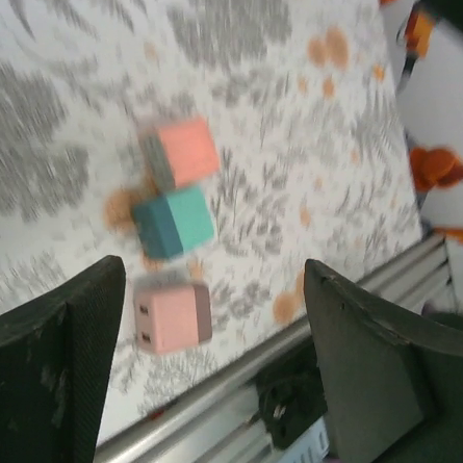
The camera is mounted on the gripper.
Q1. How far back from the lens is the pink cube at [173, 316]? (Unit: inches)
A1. Approximately 10.3 inches.

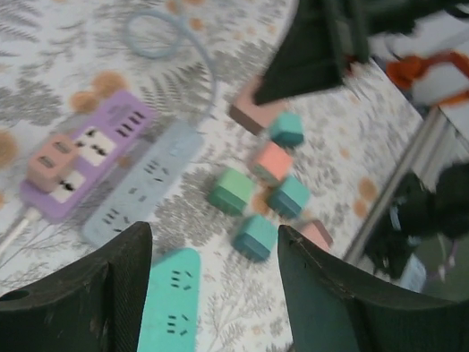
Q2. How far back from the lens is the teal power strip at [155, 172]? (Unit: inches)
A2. Approximately 14.9 inches.

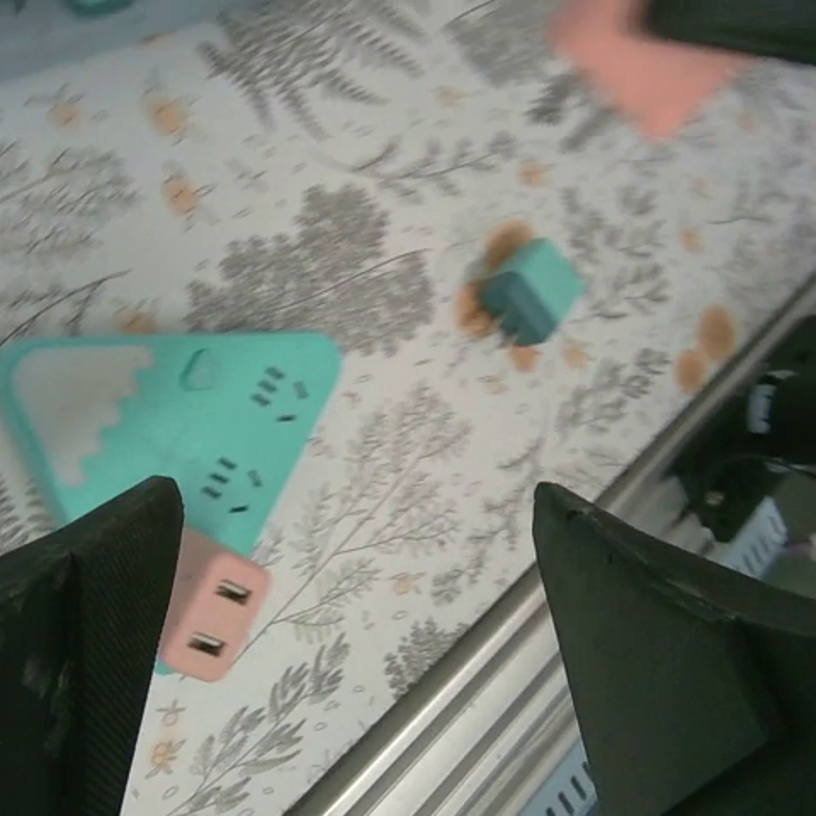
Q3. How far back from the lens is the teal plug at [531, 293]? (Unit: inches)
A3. Approximately 13.7 inches.

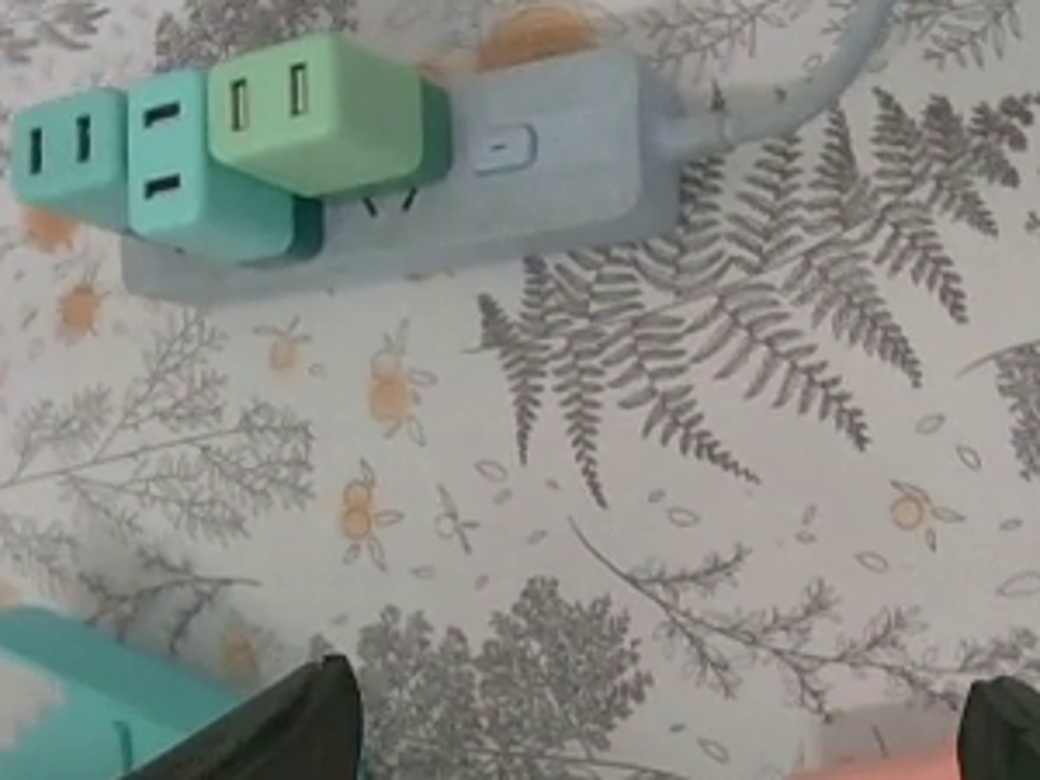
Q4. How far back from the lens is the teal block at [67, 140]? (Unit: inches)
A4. Approximately 13.7 inches.

